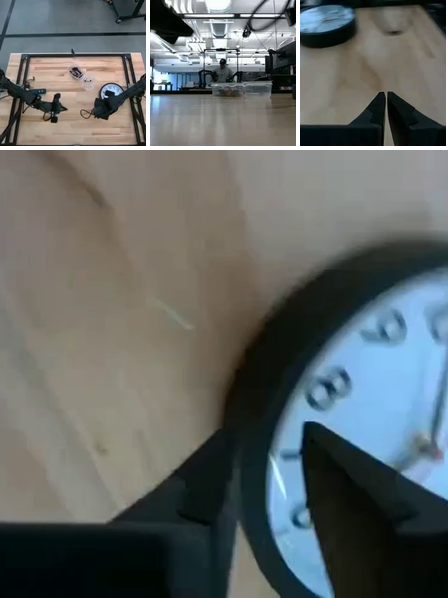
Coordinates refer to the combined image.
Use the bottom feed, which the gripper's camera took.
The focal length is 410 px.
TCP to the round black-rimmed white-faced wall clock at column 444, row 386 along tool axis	8.6cm
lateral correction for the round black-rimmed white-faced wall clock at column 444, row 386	right
